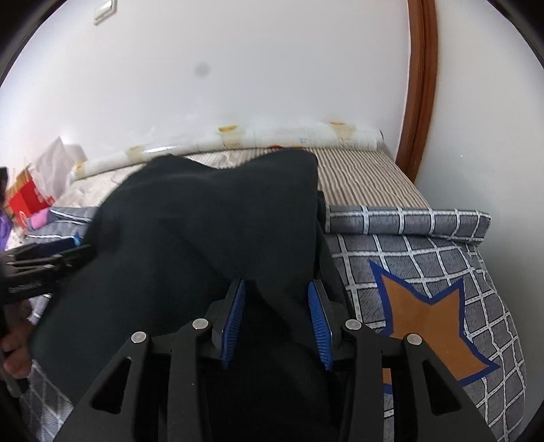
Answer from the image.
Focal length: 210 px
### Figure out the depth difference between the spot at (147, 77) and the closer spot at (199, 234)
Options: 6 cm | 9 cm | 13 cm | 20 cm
20 cm

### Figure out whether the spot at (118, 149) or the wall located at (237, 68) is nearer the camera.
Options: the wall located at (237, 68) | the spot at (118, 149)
the wall located at (237, 68)

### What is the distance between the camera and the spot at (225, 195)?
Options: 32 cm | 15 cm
15 cm

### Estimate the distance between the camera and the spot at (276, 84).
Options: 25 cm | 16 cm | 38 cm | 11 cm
38 cm

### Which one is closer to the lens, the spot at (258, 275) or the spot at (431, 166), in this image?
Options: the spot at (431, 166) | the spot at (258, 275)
the spot at (258, 275)

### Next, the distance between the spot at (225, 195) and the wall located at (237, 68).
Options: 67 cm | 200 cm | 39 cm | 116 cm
39 cm

